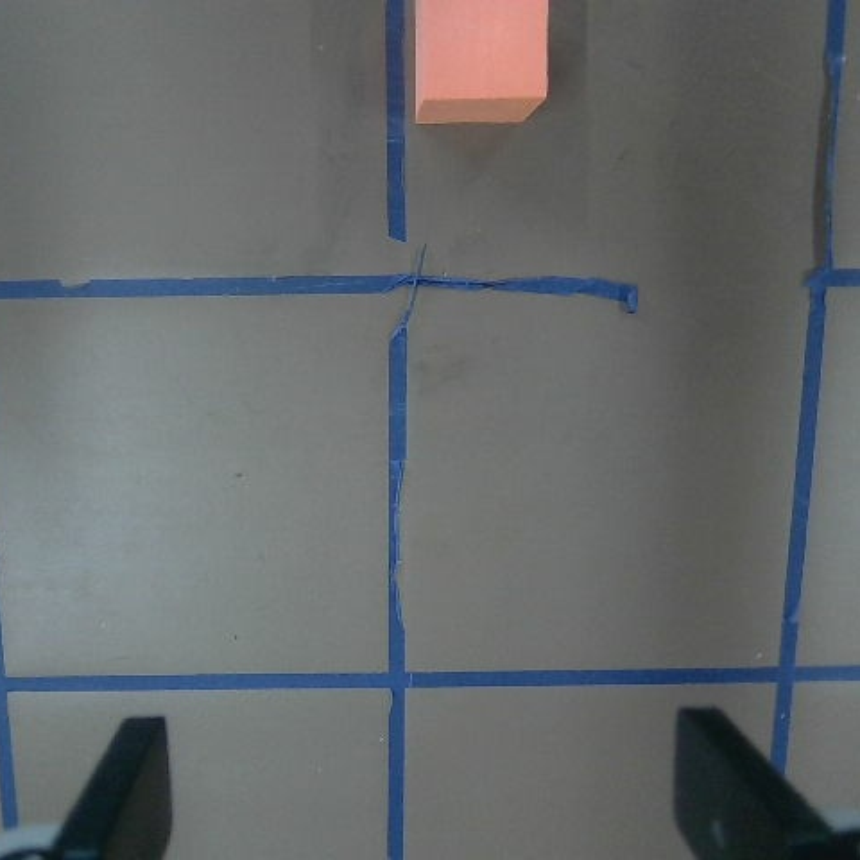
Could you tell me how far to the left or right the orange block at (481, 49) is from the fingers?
Right by 47 mm.
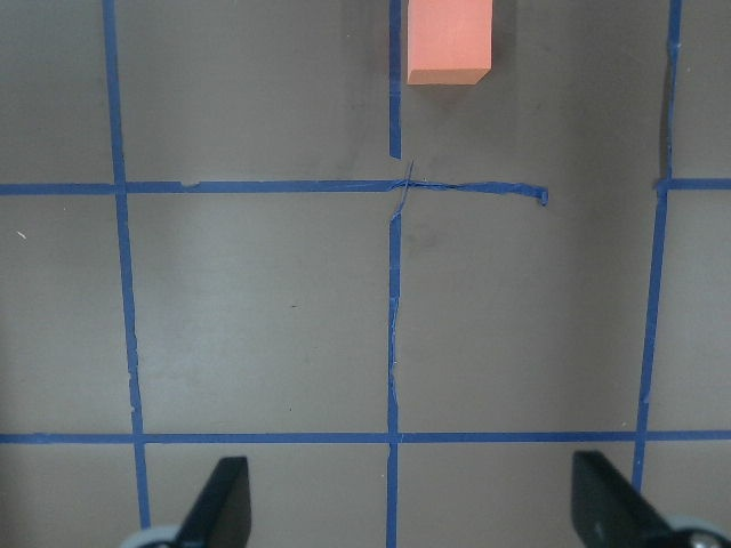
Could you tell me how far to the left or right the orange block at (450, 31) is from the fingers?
Right by 48 mm.
